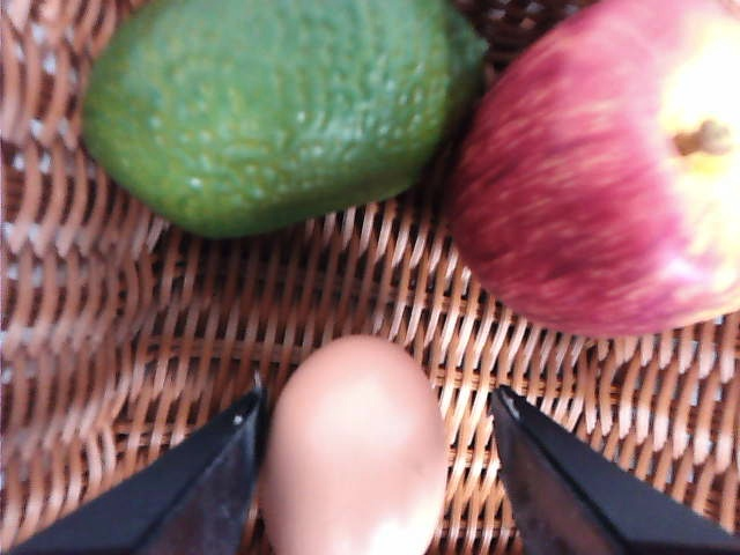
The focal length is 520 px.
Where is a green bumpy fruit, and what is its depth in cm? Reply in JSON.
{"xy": [279, 110], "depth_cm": 9.1}
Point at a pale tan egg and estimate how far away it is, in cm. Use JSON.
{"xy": [352, 456], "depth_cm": 10.8}
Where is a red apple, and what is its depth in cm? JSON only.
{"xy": [601, 174], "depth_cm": 8.7}
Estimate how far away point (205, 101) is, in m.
0.089
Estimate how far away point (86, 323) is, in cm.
12.0
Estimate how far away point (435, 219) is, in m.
0.152
